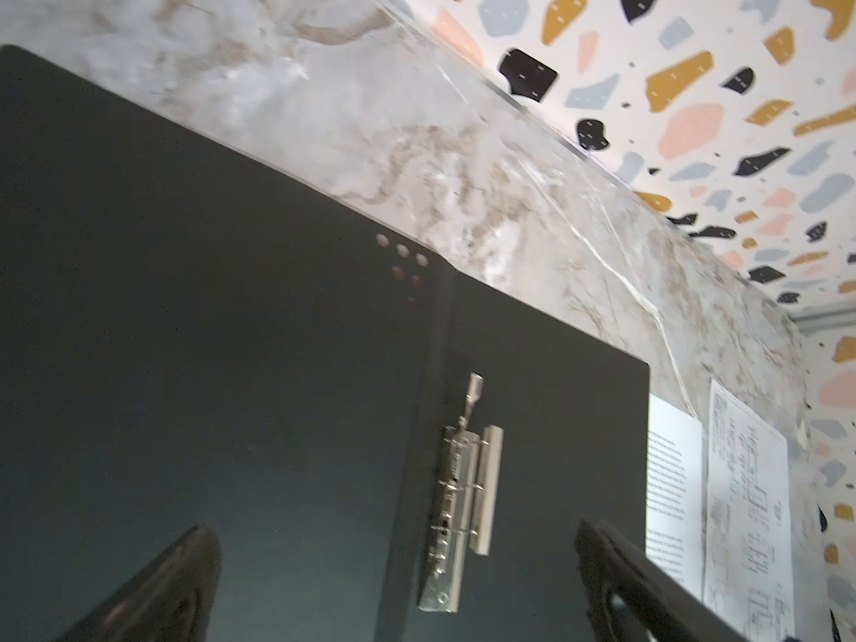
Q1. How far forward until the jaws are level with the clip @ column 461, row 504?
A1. 94mm.

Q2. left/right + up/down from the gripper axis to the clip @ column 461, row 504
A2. Right by 40mm, down by 96mm.

